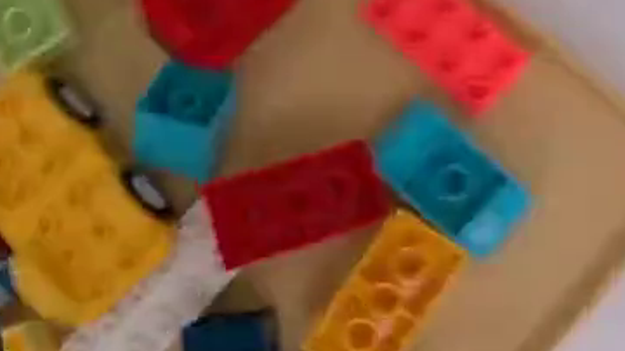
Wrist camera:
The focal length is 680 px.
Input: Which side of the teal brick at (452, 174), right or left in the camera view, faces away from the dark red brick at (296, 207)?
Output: Right
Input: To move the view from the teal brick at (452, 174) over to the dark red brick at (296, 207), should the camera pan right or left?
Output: Left
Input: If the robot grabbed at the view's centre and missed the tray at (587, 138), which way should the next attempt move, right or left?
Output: Right
